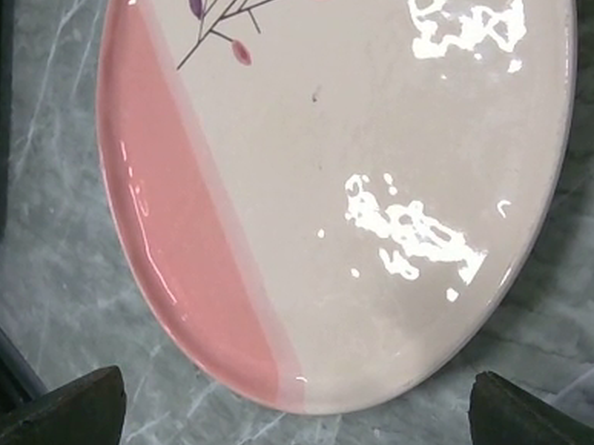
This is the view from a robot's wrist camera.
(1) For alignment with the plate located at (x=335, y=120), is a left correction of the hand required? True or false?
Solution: false
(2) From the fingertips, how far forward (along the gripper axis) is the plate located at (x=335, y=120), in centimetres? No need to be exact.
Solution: In the pointing direction, the distance still to close between the jaws and the plate located at (x=335, y=120) is 9 centimeters.
